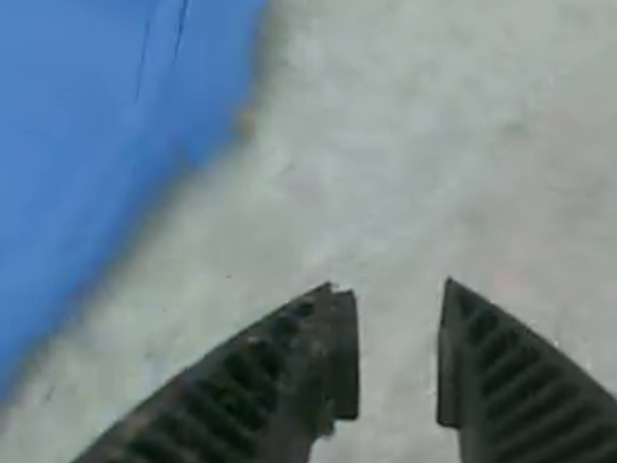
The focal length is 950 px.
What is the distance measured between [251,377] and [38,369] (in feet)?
0.421

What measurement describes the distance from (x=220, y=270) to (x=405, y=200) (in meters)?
0.051

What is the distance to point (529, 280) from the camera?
26.6 cm

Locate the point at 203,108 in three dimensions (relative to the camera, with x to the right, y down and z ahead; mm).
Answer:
(-25, -29, 229)

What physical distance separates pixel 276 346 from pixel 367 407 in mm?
143

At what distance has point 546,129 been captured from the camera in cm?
25.9

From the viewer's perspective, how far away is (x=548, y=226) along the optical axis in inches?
10.44

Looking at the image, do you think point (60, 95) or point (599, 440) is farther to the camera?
point (60, 95)

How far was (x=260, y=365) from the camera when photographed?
119 millimetres

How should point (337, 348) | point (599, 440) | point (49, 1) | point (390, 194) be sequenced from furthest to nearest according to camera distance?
point (390, 194), point (49, 1), point (337, 348), point (599, 440)

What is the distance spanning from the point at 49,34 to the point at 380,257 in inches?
3.82

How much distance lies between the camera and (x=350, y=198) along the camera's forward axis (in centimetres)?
24.6

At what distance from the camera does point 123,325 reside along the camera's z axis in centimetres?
23.4

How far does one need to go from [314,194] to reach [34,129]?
2.65 inches

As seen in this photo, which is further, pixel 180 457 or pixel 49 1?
pixel 49 1

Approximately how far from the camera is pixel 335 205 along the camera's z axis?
0.245m

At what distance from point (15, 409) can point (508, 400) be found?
0.153m

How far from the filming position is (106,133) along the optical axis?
0.224 m

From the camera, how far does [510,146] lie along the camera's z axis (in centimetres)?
25.7

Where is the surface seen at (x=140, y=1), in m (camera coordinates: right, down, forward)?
(-0.038, -0.052, 0.220)

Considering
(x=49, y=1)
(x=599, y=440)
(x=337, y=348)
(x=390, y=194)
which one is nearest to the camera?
(x=599, y=440)

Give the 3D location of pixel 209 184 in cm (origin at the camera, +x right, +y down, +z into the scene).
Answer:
(-2.4, -1.1, 23.4)

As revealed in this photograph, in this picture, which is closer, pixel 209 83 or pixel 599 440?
pixel 599 440
